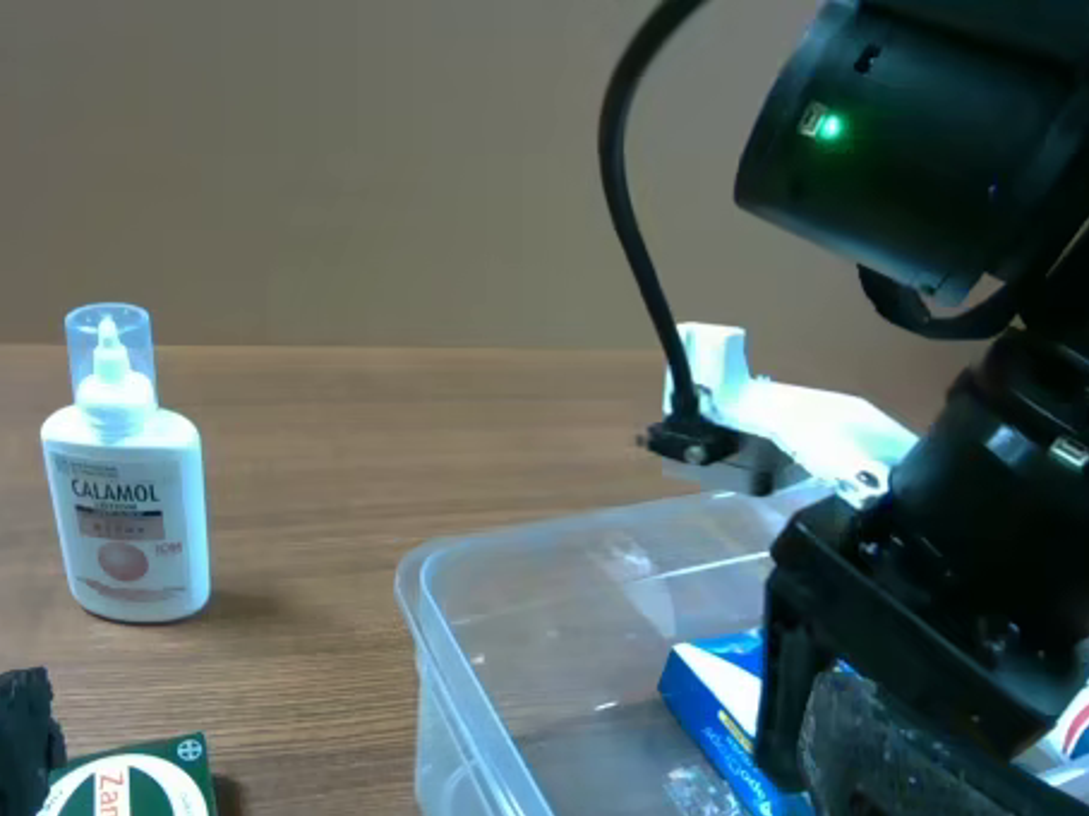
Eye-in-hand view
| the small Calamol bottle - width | 60 millimetres |
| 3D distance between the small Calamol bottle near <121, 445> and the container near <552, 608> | 174 millimetres |
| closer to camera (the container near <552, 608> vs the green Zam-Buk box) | the green Zam-Buk box |
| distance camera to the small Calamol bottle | 294 millimetres |
